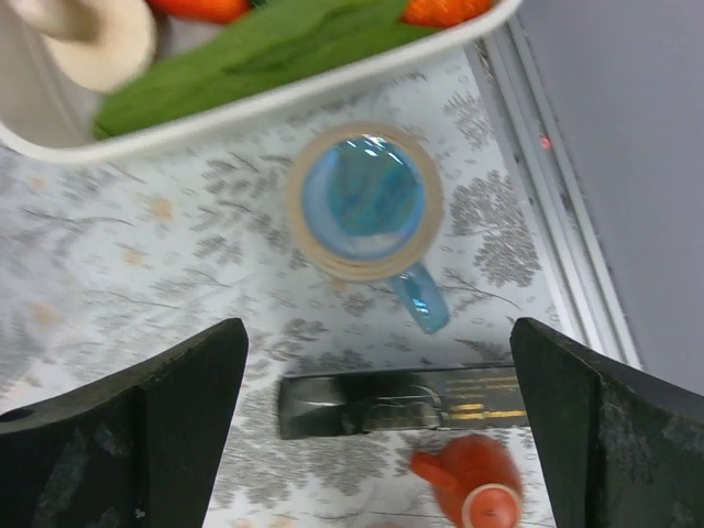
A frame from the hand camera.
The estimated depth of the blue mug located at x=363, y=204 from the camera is 9.7 in.
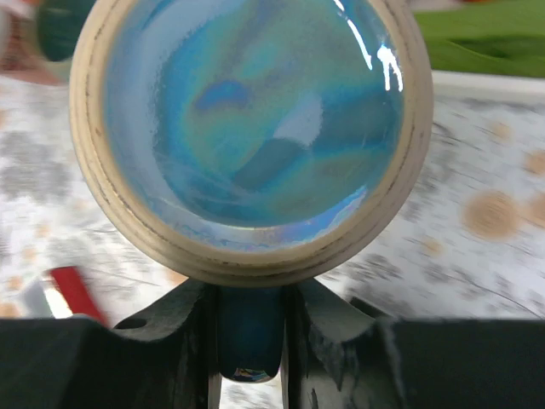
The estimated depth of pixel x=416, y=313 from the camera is 12.5 in.
